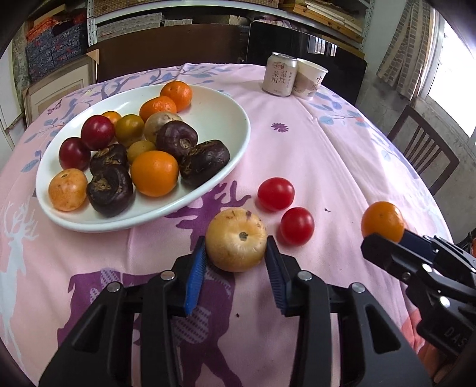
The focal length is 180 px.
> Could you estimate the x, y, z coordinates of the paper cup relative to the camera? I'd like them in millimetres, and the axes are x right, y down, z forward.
(154, -248, 296)
